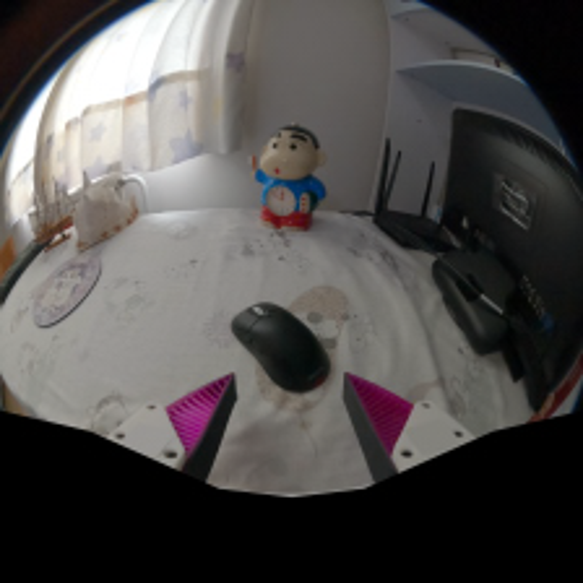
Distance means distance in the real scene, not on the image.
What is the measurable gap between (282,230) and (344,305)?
9.15 inches

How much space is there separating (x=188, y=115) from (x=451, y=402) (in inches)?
35.32

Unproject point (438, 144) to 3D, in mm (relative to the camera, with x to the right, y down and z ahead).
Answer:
(526, -524, 549)

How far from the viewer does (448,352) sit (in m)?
0.262

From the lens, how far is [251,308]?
0.265 metres

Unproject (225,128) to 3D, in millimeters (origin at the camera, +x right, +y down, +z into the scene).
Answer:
(-192, -465, 511)

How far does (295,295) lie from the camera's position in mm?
326

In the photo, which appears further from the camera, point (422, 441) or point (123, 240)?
point (123, 240)

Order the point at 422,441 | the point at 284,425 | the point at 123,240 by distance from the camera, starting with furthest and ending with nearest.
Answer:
the point at 123,240 > the point at 284,425 > the point at 422,441

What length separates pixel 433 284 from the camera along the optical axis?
14.94 inches

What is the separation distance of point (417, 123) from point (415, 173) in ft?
0.639

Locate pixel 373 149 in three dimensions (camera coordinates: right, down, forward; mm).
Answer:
(275, -474, 622)

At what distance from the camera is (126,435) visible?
0.061 meters

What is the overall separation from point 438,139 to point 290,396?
89.5 cm

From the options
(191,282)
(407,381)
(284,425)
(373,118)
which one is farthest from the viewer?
(373,118)

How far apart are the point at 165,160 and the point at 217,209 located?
25.6 centimetres

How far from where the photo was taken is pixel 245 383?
0.219 meters

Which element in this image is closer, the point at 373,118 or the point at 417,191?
the point at 373,118

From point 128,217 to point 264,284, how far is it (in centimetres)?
45.6

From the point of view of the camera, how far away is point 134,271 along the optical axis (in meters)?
0.331

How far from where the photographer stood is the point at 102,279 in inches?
12.02

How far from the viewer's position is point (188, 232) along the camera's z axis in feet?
1.444

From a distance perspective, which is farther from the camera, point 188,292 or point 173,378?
point 188,292
